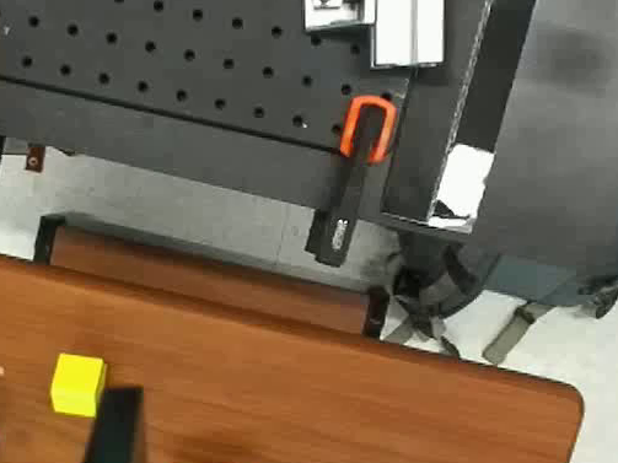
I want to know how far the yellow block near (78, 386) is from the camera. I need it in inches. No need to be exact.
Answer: 23 in
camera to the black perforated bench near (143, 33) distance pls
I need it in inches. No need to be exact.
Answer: 23 in
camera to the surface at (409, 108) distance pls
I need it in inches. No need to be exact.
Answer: 23 in
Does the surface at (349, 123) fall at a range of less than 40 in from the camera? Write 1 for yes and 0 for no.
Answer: 1
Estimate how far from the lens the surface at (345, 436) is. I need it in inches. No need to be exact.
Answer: 25 in
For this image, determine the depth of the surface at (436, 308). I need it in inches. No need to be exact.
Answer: 44 in
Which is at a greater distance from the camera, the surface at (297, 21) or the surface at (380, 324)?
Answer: the surface at (380, 324)
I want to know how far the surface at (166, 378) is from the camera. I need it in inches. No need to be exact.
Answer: 25 in
